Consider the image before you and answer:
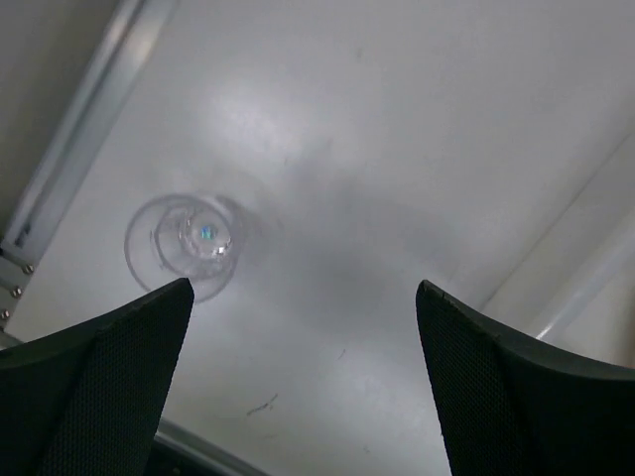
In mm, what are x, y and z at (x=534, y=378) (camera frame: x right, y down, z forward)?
(37, 24, 66)

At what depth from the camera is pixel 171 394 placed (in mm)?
407

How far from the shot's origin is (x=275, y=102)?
1.150ft

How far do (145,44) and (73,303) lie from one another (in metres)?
0.26

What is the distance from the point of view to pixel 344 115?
353 mm

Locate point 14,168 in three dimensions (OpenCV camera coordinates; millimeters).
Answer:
(-288, -70, 366)

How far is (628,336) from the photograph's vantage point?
1.316 ft

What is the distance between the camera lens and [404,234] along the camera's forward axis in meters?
0.37

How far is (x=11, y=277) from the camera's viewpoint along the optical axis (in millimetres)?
383

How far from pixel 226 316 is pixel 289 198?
13.4 cm

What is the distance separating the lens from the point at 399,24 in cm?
33.9

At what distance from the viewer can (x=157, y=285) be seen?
0.38 m

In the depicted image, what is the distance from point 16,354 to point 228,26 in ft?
1.10

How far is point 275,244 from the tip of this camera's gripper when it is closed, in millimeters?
230

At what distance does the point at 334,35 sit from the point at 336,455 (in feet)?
1.39

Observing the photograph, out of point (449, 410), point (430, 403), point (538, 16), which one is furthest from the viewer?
point (430, 403)

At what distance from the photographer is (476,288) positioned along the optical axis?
0.39 meters

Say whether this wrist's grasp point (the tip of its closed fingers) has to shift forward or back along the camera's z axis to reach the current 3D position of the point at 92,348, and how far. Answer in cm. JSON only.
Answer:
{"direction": "back", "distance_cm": 6.6}

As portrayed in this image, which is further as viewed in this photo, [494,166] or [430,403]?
[430,403]

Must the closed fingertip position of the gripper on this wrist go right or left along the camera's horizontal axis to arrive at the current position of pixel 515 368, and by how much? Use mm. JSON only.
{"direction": "right", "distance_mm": 43}

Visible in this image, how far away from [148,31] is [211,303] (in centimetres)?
25.6

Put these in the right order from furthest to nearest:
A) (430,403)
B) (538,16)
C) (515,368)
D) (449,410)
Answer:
(430,403) → (538,16) → (449,410) → (515,368)

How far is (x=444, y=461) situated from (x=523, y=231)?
0.871ft

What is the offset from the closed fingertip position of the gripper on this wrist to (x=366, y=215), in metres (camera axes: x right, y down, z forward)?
(0.053, -0.041, 0.221)

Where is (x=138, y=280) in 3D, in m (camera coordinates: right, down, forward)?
(-0.176, 0.038, 0.382)

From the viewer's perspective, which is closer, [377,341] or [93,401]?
[93,401]

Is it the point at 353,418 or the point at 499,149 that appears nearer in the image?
the point at 499,149
